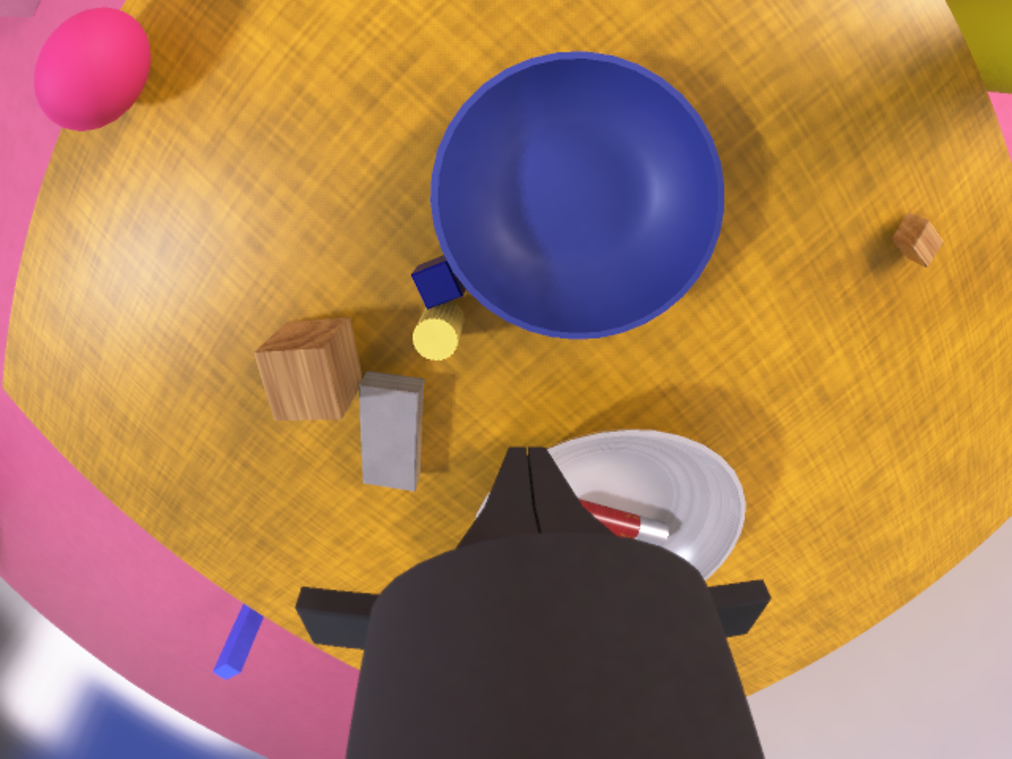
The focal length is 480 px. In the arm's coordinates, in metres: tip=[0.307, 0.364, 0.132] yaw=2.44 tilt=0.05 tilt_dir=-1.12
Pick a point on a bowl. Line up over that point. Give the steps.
Bowl: pixel (577, 195)
Spot straight below the gripper: (524, 303)
Offset right in the picture ≈ 0.022 m
Offset up in the picture ≈ 0.056 m
Picture right, in the arm's axes = (cos(yaw), sin(yaw)) = (cos(2.44), sin(2.44)) = (-0.764, 0.645)
Picture up, in the arm's axes = (-sin(yaw), cos(yaw)) = (-0.645, -0.764)
Move = offset right × picture right + offset up × picture up = 0.022 × (-0.764, 0.645) + 0.056 × (-0.645, -0.764) = (-0.053, -0.029) m
New position = tip + move = (0.307, 0.364) + (-0.053, -0.029) = (0.254, 0.335) m
Length of the move = √((-0.053)² + (-0.029)²) = 0.060 m
Already lined up (within 0.02 m)? 0.060 ≥ 0.02, so no
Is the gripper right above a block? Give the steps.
Block: pixel (391, 429)
Spot straight below the gripper: (524, 303)
Offset right in the picture ≈ -0.069 m
Offset up in the picture ≈ -0.067 m
Picture right, in the arm's axes = (cos(yaw), sin(yaw)) = (cos(2.44), sin(2.44)) = (-0.764, 0.645)
Picture up, in the arm's axes = (-sin(yaw), cos(yaw)) = (-0.645, -0.764)
Move = offset right × picture right + offset up × picture up = -0.069 × (-0.764, 0.645) + (-0.067) × (-0.645, -0.764) = (0.096, 0.007) m
New position = tip + move = (0.307, 0.364) + (0.096, 0.007) = (0.403, 0.371) m
Length of the move = √(0.096² + 0.007²) = 0.096 m
Lined up (within 0.02 m)? 0.096 ≥ 0.02, so no
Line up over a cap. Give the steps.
Cap: pixel (438, 331)
Spot straight below the gripper: (524, 303)
Offset right in the picture ≈ -0.039 m
Offset up in the picture ≈ -0.004 m
Picture right, in the arm's axes = (cos(yaw), sin(yaw)) = (cos(2.44), sin(2.44)) = (-0.764, 0.645)
Picture up, in the arm's axes = (-sin(yaw), cos(yaw)) = (-0.645, -0.764)
Move = offset right × picture right + offset up × picture up = -0.039 × (-0.764, 0.645) + (-0.004) × (-0.645, -0.764) = (0.032, -0.022) m
New position = tip + move = (0.307, 0.364) + (0.032, -0.022) = (0.339, 0.342) m
Length of the move = √(0.032² + (-0.022)²) = 0.039 m
Already lined up (within 0.02 m)? 0.039 ≥ 0.02, so no
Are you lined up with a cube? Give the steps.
Cube: pixel (437, 282)
Spot straight below the gripper: (524, 303)
Offset right in the picture ≈ -0.041 m
Offset up in the picture ≈ 0.015 m
Picture right, in the arm's axes = (cos(yaw), sin(yaw)) = (cos(2.44), sin(2.44)) = (-0.764, 0.645)
Picture up, in the arm's axes = (-sin(yaw), cos(yaw)) = (-0.645, -0.764)
Move = offset right × picture right + offset up × picture up = -0.041 × (-0.764, 0.645) + 0.015 × (-0.645, -0.764) = (0.022, -0.038) m
New position = tip + move = (0.307, 0.364) + (0.022, -0.038) = (0.329, 0.326) m
Length of the move = √(0.022² + (-0.038)²) = 0.044 m
Lined up (within 0.02 m)? 0.044 ≥ 0.02, so no
